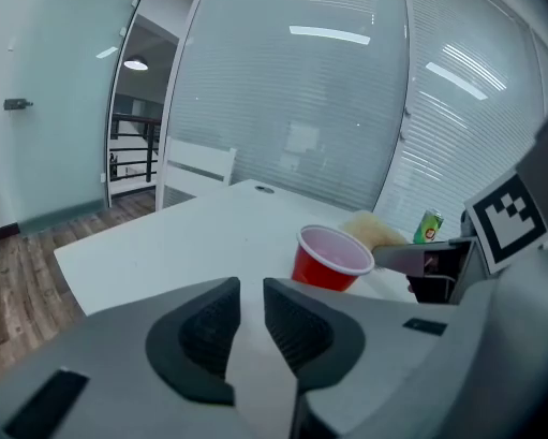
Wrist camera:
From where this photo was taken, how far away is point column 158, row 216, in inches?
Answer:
Roughly 8.7in.
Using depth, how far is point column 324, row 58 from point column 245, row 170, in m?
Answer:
Roughly 0.555m.
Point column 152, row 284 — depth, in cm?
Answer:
Roughly 12.8cm.
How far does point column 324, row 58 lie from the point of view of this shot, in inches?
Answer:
Roughly 16.8in.
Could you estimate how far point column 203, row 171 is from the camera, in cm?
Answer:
Roughly 61.7cm.
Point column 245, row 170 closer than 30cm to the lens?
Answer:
No.
